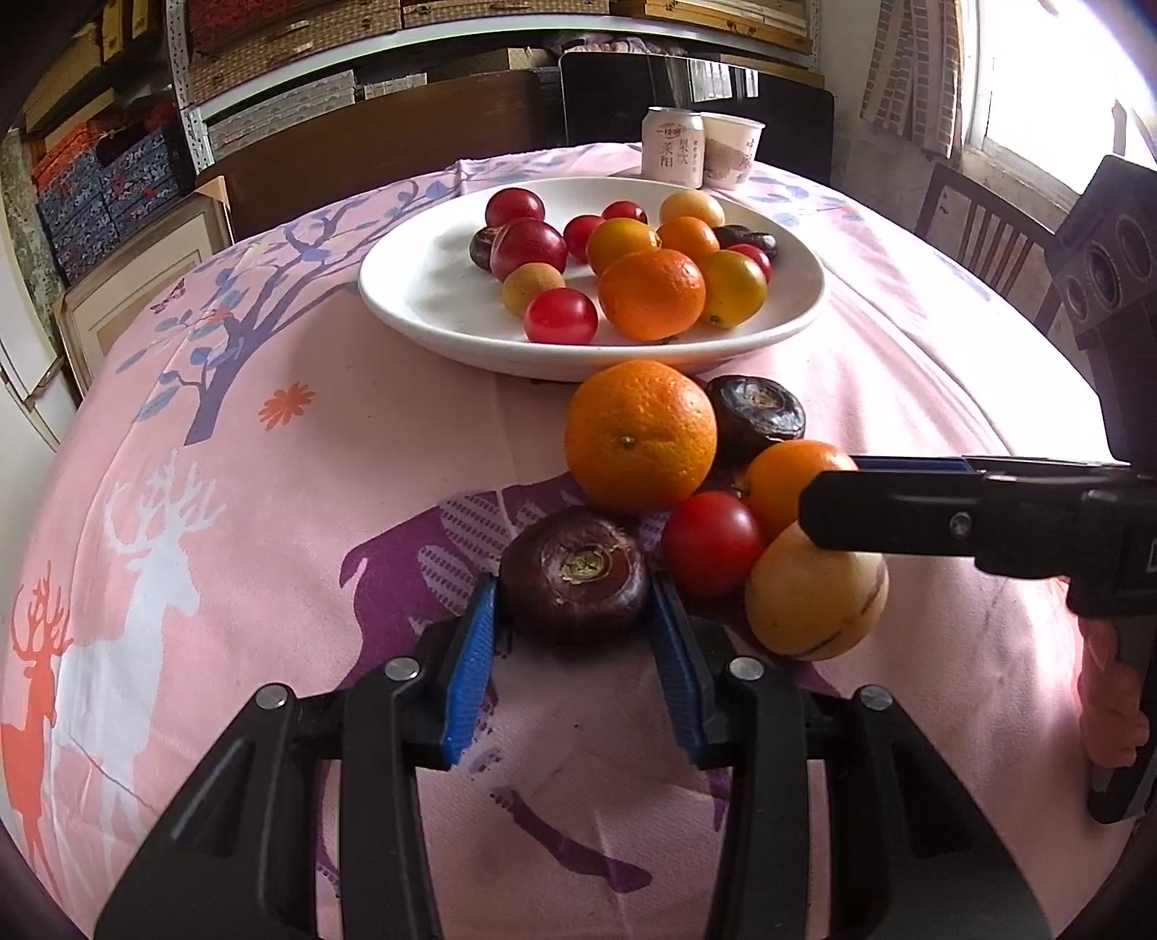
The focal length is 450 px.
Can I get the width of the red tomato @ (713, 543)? 2.9 cm
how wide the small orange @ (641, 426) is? 4.4 cm
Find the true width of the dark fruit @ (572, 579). 3.9 cm
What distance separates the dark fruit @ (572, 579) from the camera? 11.0 cm
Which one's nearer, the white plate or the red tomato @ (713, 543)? The red tomato
